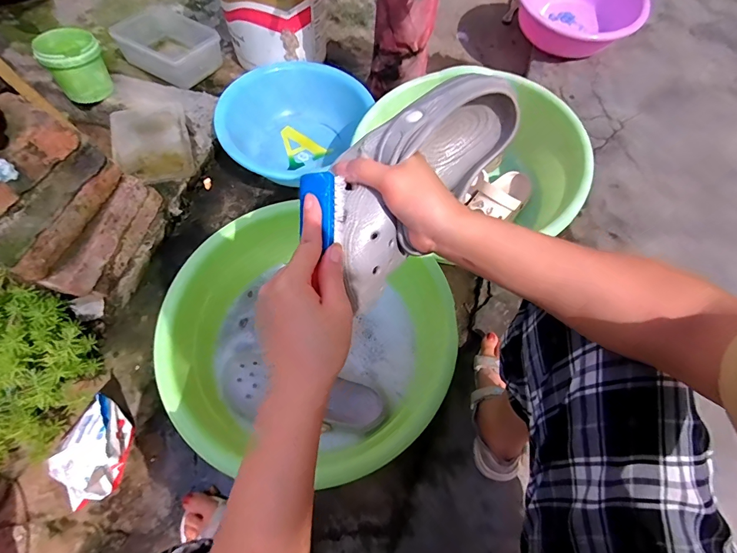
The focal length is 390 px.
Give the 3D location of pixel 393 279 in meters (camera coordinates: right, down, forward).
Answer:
(0.049, 0.006, 0.754)

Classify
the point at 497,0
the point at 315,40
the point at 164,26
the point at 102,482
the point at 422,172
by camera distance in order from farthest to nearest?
the point at 497,0
the point at 164,26
the point at 315,40
the point at 102,482
the point at 422,172

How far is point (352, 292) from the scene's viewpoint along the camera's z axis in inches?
13.30

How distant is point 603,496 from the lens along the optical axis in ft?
1.118

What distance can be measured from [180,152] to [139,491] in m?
0.705

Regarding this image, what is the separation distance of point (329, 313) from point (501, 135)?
26.0 centimetres

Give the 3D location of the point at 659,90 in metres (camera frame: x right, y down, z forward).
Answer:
(0.870, -0.557, 1.157)

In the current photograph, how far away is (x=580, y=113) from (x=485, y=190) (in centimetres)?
55.9

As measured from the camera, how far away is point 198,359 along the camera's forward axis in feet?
2.118

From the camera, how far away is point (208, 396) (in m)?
0.623

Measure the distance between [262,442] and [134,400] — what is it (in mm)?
617

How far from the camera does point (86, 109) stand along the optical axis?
101.5cm

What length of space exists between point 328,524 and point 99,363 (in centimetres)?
51.4

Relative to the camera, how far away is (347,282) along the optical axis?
0.333m

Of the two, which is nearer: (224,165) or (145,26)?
(224,165)

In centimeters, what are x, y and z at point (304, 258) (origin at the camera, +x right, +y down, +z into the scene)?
(-4.7, -1.3, 28.4)

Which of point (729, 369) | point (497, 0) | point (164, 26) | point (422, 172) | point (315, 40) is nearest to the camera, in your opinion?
point (729, 369)

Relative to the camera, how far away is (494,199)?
0.827 m

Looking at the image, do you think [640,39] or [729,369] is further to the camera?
[640,39]

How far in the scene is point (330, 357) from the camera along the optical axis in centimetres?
27.0

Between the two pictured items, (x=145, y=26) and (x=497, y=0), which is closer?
(x=145, y=26)

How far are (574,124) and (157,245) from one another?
36.85 inches

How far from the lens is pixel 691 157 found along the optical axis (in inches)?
40.65
